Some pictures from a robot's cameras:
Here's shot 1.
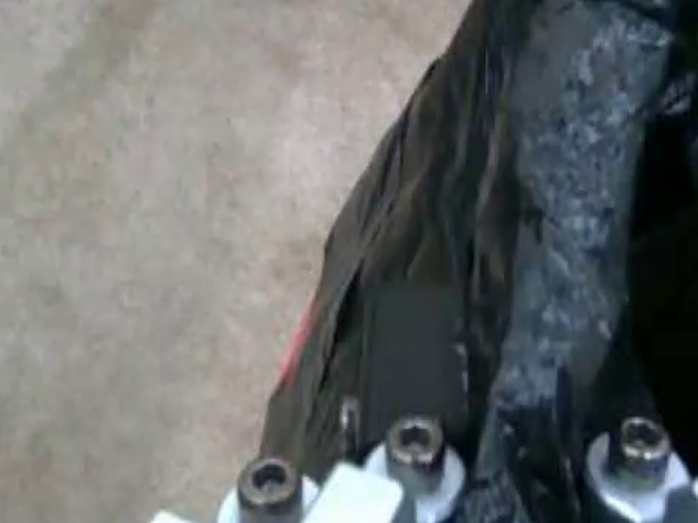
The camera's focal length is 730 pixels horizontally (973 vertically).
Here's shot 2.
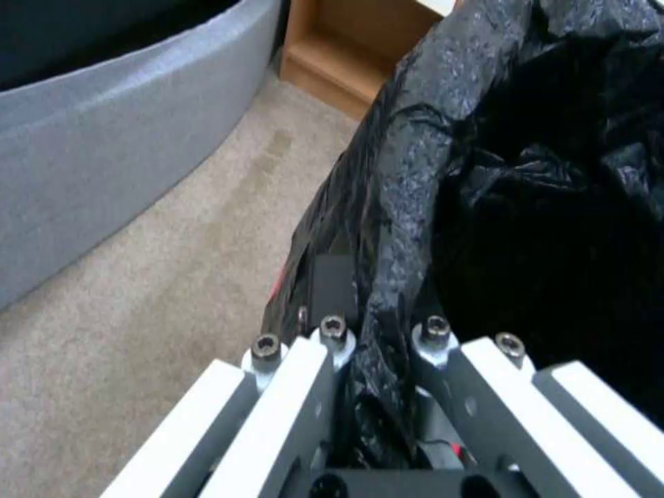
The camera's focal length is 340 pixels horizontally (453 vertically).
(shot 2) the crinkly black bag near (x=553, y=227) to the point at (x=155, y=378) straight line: 439 mm
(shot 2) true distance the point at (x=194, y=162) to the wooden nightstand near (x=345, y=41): 667 mm
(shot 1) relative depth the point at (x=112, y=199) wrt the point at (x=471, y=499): 499 mm
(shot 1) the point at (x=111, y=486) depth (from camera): 473 mm
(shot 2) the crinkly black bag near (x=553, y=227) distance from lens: 203 mm
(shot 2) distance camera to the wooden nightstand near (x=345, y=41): 1091 mm
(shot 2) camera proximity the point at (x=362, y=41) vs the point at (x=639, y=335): the point at (x=639, y=335)
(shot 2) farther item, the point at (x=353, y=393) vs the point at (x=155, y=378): the point at (x=155, y=378)
